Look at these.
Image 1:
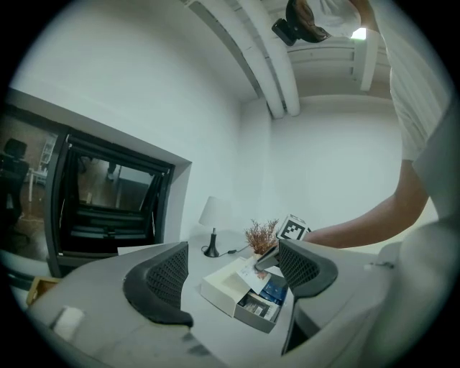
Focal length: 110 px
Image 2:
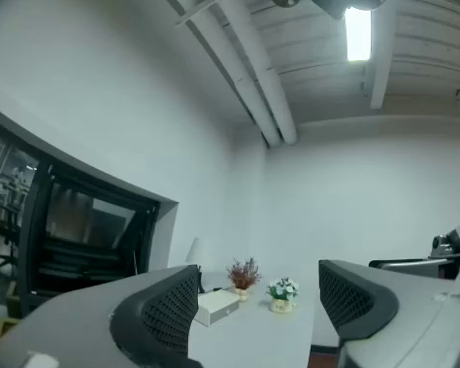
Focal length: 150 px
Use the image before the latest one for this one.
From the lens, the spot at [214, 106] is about 97.0 cm away.
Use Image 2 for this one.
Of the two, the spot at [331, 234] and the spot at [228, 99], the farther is the spot at [228, 99].
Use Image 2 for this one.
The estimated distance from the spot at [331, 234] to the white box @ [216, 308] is 115.5 cm.
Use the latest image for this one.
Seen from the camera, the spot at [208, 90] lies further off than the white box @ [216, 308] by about 91.6 cm.
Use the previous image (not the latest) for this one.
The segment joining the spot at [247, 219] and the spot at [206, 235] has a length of 43.3 cm.
